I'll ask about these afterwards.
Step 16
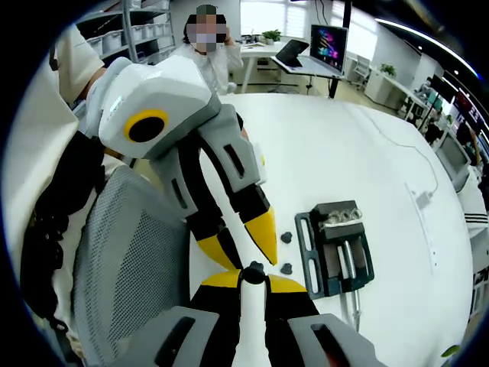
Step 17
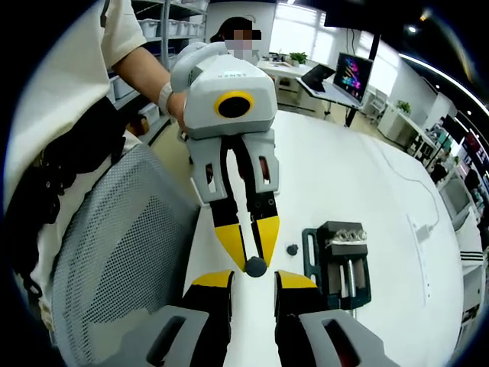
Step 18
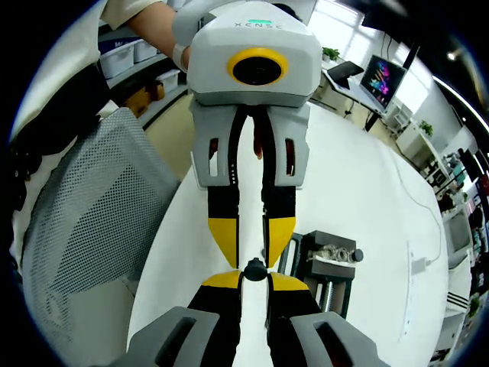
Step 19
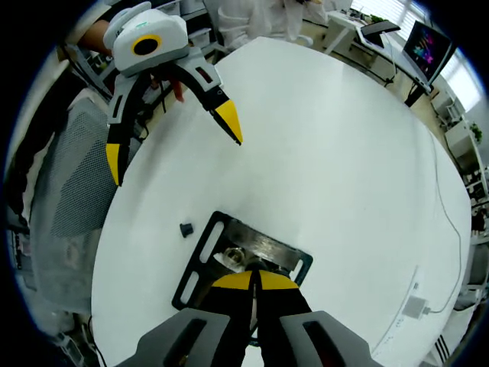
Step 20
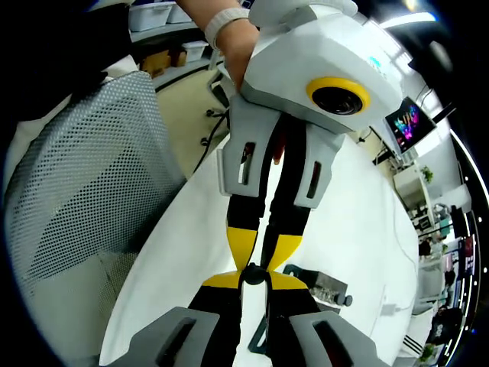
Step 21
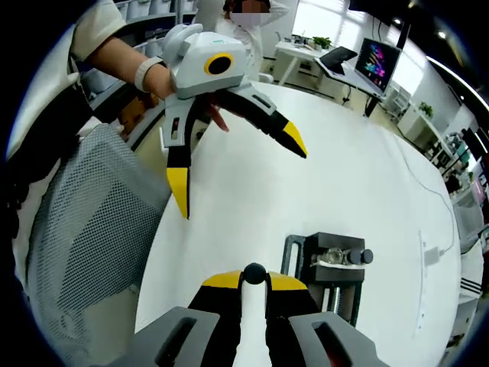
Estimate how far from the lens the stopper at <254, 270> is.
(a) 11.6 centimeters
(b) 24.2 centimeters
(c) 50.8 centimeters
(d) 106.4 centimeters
(a)
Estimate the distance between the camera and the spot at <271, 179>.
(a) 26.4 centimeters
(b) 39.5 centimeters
(a)
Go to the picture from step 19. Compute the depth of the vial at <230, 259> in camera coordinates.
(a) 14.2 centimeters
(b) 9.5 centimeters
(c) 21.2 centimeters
(a)
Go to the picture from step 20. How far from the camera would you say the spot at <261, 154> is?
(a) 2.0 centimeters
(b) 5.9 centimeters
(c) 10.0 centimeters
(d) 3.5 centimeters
(c)
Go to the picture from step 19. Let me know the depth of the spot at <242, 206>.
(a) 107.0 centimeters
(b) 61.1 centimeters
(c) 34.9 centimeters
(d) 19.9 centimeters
(d)
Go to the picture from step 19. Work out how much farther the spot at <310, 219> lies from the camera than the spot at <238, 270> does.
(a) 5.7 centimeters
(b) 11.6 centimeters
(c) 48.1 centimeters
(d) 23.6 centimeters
(a)
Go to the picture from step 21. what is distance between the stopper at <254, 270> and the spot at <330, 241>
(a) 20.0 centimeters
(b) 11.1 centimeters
(b)
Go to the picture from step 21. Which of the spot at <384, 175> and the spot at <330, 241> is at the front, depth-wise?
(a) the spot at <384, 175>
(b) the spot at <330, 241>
(b)
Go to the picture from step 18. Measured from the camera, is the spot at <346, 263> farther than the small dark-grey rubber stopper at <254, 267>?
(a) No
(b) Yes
(b)
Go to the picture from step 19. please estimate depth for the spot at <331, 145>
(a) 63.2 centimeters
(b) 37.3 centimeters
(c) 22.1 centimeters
(c)
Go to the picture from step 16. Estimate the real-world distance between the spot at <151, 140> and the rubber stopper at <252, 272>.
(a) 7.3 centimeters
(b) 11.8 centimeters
(b)
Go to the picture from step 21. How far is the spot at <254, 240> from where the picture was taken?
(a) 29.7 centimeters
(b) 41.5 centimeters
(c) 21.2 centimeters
(c)
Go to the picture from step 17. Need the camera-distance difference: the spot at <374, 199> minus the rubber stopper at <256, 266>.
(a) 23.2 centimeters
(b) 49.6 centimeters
(a)
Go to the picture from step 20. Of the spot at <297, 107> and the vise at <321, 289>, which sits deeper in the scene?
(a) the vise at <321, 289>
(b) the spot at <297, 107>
(a)
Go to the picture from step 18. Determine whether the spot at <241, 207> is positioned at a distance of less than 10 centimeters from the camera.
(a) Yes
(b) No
(b)
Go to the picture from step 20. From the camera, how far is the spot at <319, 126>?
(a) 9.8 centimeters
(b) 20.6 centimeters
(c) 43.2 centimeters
(a)
